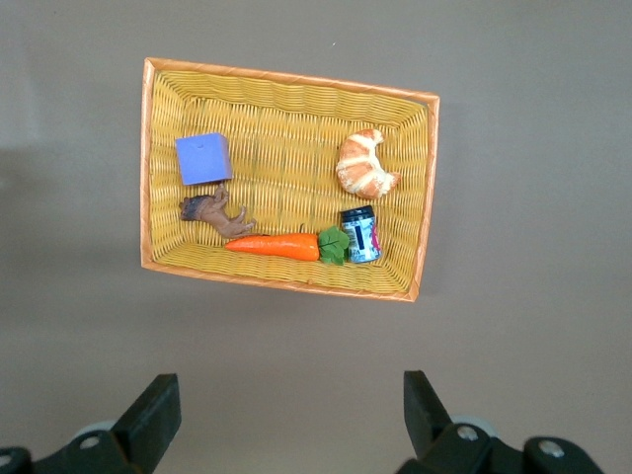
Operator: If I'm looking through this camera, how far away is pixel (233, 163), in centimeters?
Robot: 56.1 cm
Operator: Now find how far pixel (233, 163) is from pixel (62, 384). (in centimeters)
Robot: 45.3 cm
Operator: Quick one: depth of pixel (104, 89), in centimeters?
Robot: 55.8 cm
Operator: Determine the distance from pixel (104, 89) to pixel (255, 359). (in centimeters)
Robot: 46.7 cm
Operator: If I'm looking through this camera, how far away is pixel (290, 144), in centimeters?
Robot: 56.1 cm
